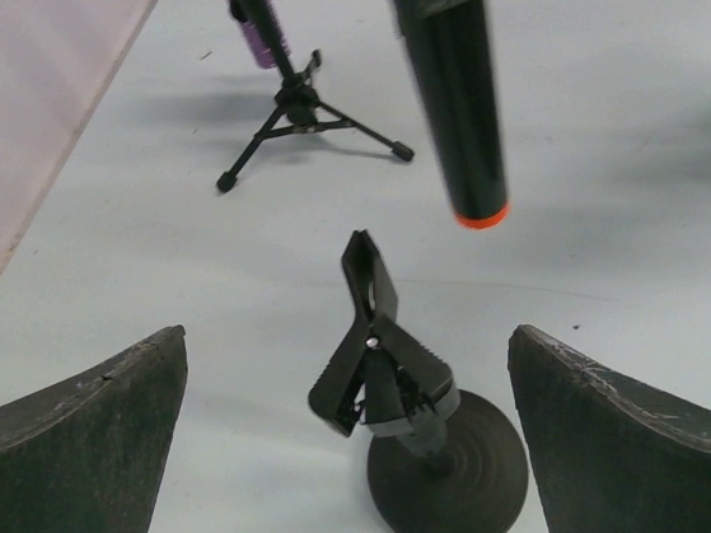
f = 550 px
### From where this photo was taken, how far away is the surface at [176, 252]?
Options: 10.4 inches | 21.3 inches | 14.8 inches
21.3 inches

### Checking: how far is the surface at [176, 252] from the surface at [303, 491]?
Options: 10.5 inches | 22.6 inches | 4.9 inches
10.5 inches

### Tell me the distance from the viewpoint to the surface at [303, 491].
Options: 15.7 inches | 22.8 inches
15.7 inches

### Could you estimate how far the surface at [313, 60] is from the camera?
Options: 10.9 inches | 5.0 inches | 23.6 inches | 2.3 inches
23.6 inches

### Estimate, in the real 3D scene, the distance from the surface at [374, 421] to the surface at [285, 69].
Options: 28.4 inches | 15.3 inches
15.3 inches

### For my depth test, please say which of the surface at [285, 69] and the surface at [374, 421] is the farther object.
Options: the surface at [285, 69] | the surface at [374, 421]
the surface at [285, 69]

